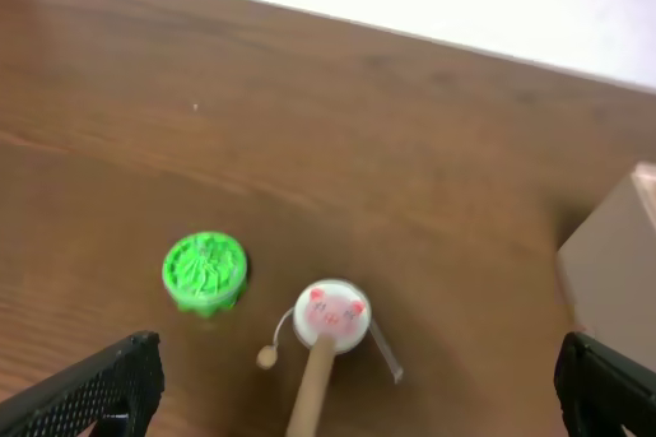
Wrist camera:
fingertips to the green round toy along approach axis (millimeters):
149
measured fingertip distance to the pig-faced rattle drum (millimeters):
178
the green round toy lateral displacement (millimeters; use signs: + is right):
-94
